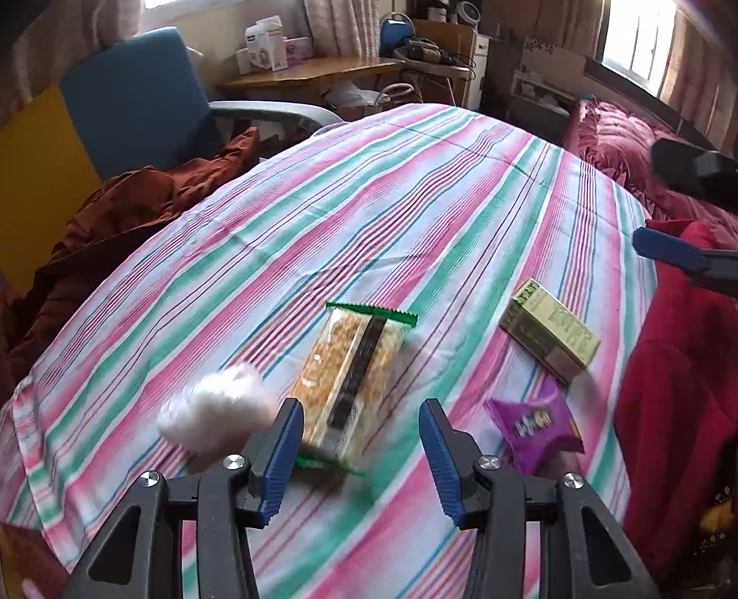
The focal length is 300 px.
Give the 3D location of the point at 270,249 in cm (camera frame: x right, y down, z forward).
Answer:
(-8.9, -4.7, 25.8)

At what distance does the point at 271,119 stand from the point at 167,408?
67.0cm

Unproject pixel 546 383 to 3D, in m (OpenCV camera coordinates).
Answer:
(0.126, 0.057, 0.178)

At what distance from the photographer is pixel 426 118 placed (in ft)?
1.548

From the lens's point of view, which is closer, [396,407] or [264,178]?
[396,407]

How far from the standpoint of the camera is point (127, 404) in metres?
0.163

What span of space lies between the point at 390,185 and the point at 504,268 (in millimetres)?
159

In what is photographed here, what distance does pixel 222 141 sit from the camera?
2.412ft

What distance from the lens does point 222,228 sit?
27.7cm

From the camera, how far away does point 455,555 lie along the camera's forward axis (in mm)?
114

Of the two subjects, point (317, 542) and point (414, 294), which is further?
point (414, 294)

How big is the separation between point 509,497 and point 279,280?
0.220m

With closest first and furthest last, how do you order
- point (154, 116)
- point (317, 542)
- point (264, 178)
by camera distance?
point (317, 542)
point (264, 178)
point (154, 116)

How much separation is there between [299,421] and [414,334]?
0.119 metres

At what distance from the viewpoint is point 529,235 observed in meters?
0.274

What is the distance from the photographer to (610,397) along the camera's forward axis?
0.539 feet

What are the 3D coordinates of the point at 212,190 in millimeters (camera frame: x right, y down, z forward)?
(-224, -164, 369)

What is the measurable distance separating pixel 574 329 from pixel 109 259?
51.0cm

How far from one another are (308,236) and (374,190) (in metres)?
0.096

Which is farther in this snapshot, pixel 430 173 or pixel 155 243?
pixel 430 173

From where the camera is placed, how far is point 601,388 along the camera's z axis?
0.559 feet

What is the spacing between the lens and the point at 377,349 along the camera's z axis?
177 mm

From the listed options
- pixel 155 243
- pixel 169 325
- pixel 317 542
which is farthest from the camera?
pixel 155 243
